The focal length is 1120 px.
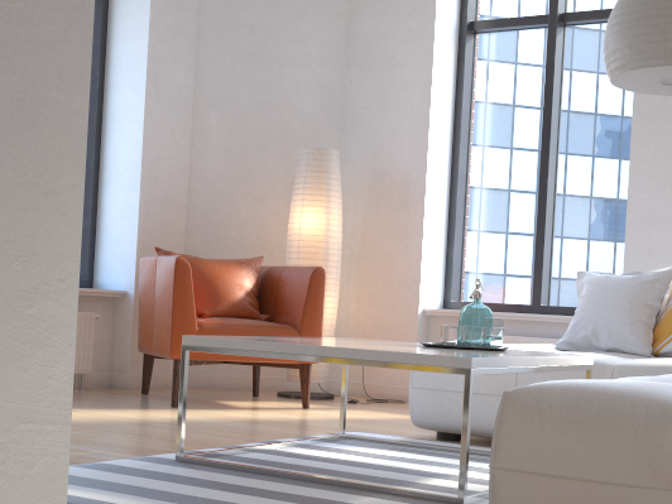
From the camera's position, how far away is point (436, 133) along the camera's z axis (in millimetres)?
7217

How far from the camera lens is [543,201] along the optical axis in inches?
278

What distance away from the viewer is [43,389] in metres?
0.78

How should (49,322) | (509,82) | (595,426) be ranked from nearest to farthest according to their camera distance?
(49,322)
(595,426)
(509,82)

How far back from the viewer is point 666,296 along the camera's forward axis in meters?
5.39

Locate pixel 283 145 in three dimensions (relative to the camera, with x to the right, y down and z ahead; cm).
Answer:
(-34, -69, 738)

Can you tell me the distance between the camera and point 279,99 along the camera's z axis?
7.39m

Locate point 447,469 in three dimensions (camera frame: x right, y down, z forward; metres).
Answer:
(0.40, 0.78, 3.97)

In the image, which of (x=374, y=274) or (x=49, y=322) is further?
(x=374, y=274)

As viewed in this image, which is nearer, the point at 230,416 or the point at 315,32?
the point at 230,416

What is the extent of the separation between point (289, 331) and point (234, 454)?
206cm

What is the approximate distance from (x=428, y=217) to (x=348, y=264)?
0.63 metres

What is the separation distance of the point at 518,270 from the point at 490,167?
715 mm

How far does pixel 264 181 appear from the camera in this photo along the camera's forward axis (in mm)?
7346

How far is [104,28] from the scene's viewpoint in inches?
277

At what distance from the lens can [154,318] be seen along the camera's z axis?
610 centimetres

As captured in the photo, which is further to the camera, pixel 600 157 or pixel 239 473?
pixel 600 157

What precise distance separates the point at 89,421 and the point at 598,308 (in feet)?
7.88

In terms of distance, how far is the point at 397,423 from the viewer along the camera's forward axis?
18.5 ft

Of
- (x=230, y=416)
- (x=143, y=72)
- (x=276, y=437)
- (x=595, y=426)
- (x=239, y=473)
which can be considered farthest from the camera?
(x=143, y=72)

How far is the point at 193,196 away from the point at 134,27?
1.10 meters

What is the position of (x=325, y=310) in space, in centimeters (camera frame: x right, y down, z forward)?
(-7, 36, 688)

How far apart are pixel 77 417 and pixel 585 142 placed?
367 cm
